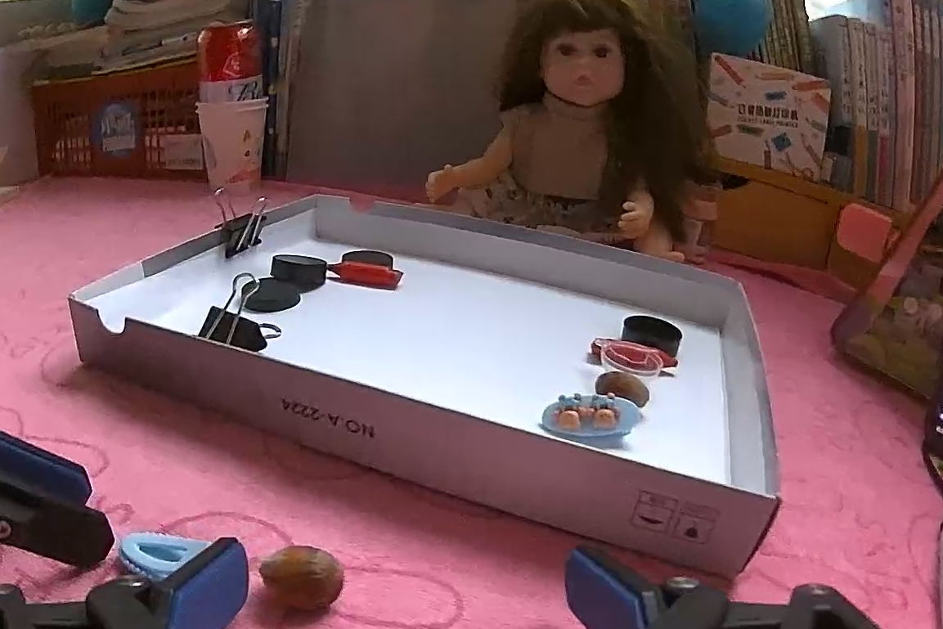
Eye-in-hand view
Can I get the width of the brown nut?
Around 2.3 cm
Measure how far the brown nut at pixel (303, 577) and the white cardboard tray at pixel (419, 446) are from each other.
Around 6.2 cm
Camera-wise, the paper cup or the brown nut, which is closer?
The brown nut
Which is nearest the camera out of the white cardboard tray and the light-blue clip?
The light-blue clip
